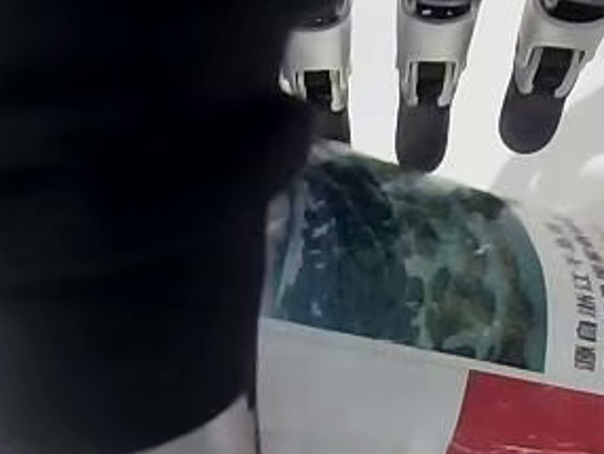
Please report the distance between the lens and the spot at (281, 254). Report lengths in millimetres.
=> 85 mm.
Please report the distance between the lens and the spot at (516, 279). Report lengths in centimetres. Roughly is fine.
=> 10 cm.
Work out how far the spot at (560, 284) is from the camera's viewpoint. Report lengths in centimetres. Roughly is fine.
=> 11 cm.
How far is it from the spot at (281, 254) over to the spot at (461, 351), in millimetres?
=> 30 mm.
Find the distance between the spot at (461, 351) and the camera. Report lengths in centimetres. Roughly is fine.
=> 9 cm.
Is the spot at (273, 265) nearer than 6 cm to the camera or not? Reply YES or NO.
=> NO.
